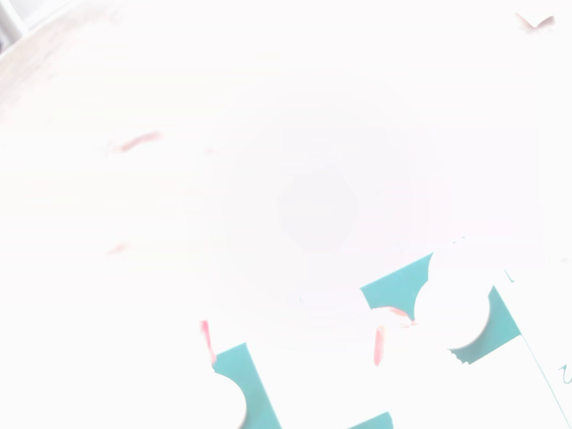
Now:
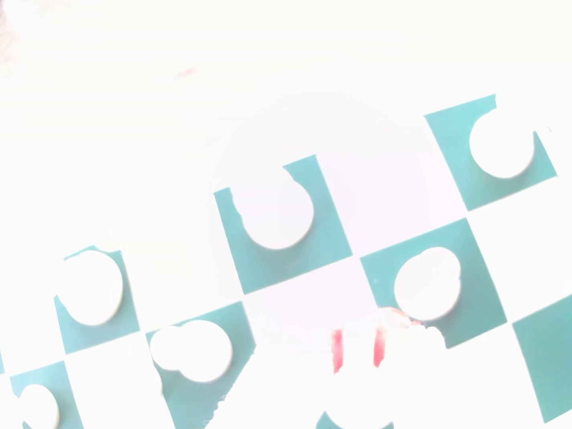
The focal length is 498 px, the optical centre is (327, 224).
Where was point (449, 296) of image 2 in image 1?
out of view
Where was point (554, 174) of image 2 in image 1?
[516, 333]
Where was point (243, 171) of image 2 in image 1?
[176, 360]
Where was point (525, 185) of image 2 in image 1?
[482, 352]
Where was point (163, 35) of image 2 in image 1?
[96, 203]
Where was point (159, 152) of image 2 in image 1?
[98, 335]
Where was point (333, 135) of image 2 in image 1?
[264, 319]
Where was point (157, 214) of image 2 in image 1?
[102, 399]
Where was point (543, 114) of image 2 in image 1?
[503, 261]
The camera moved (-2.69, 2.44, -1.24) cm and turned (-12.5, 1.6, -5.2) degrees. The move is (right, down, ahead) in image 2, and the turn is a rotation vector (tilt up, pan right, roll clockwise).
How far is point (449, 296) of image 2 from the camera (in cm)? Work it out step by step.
Same point in image 1: out of view, so can't triangulate
Depth ≈ 13.8 cm
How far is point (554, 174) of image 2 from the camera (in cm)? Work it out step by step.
Same point in image 1: (516, 333)
Lens distortion: too large to triangulate
Depth ≈ 15.3 cm
